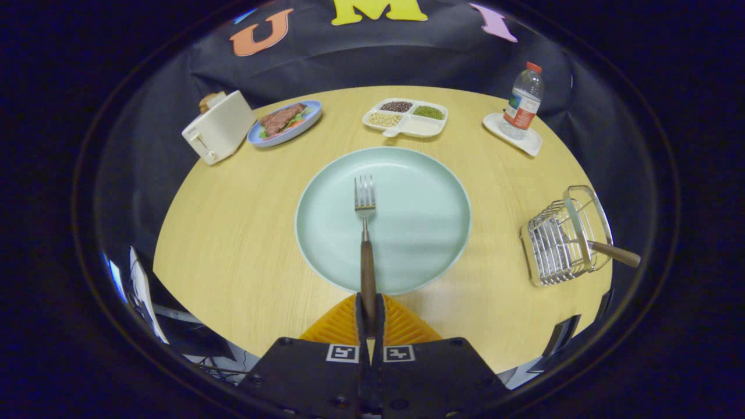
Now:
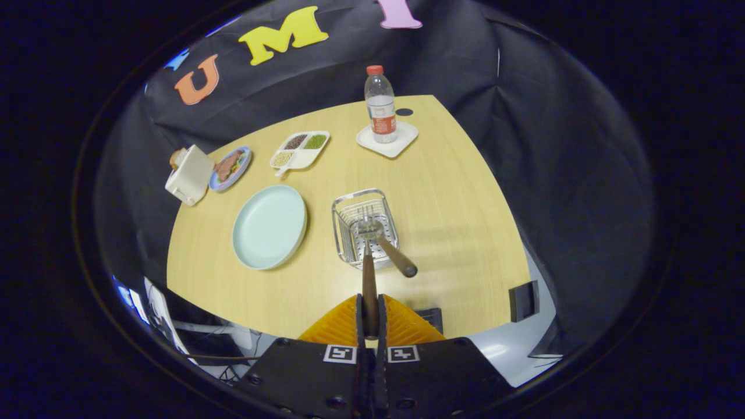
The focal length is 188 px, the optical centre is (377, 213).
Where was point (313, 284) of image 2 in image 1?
[474, 314]
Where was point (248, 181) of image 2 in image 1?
[318, 140]
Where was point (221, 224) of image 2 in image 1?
[259, 194]
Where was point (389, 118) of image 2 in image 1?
[533, 114]
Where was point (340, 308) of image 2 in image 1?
on the gripper
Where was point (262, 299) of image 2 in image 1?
hidden
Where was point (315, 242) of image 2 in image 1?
[475, 246]
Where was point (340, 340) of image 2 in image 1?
on the gripper
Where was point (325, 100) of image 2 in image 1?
[410, 80]
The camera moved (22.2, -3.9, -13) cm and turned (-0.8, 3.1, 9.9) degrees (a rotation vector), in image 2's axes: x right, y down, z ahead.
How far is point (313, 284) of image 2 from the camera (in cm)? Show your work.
In image 1: (474, 314)
Lens distortion: too large to triangulate
Estimated depth ≈ 28.6 cm
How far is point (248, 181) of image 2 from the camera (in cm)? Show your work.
In image 1: (318, 140)
Lens distortion: too large to triangulate
Estimated depth ≈ 45.4 cm
